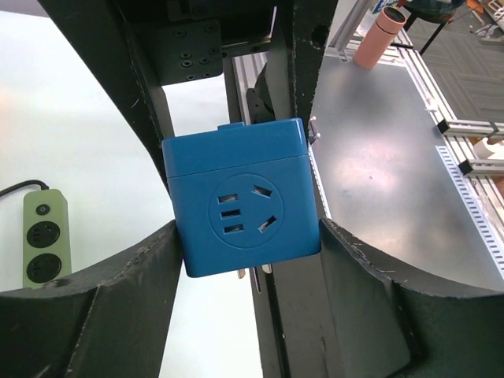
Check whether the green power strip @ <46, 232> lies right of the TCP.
No
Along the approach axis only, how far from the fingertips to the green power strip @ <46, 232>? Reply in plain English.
The fingertips would draw even with the green power strip @ <46, 232> after a forward move of 13 centimetres.
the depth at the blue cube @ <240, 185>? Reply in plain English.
Relative to the camera, the blue cube @ <240, 185> sits at a depth of 13 centimetres.
